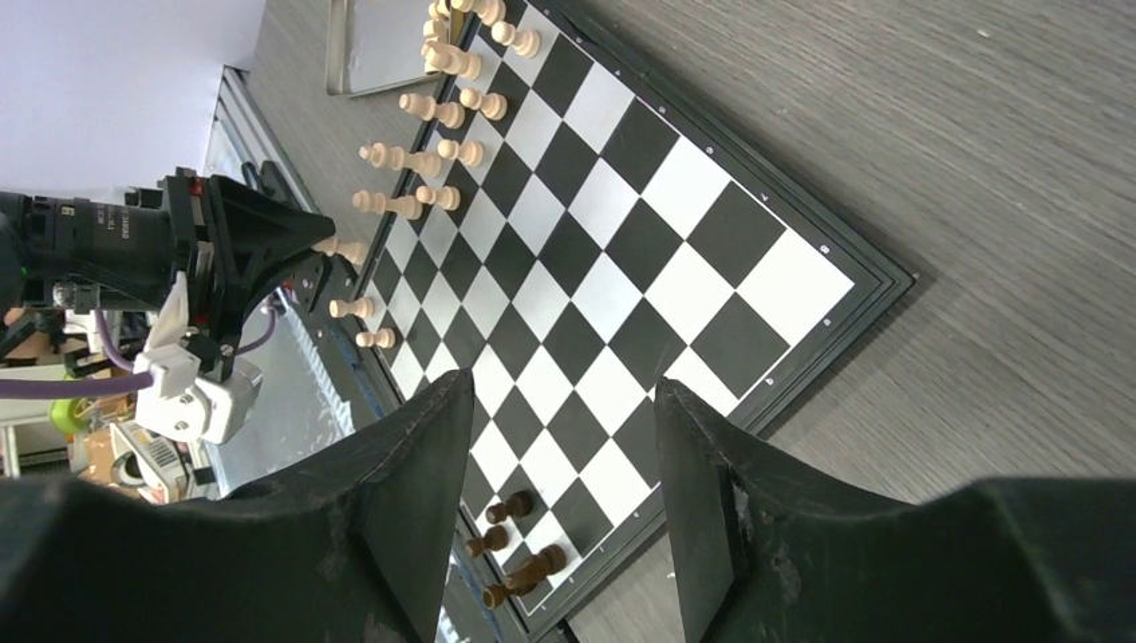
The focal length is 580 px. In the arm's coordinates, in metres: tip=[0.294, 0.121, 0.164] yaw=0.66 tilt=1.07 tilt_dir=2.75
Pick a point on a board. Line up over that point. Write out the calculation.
Board: at (632, 260)
Going straight down, the gripper lands at: (772, 360)
Gap right in the picture ≈ -0.074 m
Gap up in the picture ≈ 0.046 m
Picture right, in the arm's axes = (cos(yaw), sin(yaw)) = (cos(0.66), sin(0.66)) = (0.790, 0.613)
Picture up, in the arm's axes = (-sin(yaw), cos(yaw)) = (-0.613, 0.790)
Move = gap right × picture right + gap up × picture up = -0.074 × (0.790, 0.613) + 0.046 × (-0.613, 0.790) = (-0.087, -0.009) m
New position = tip + move = (0.294, 0.121) + (-0.087, -0.009) = (0.207, 0.112) m
Length of the move = √((-0.087)² + (-0.009)²) = 0.087 m
Lined up to begin with (within 0.02 m)? 0.087 ≥ 0.02, so no
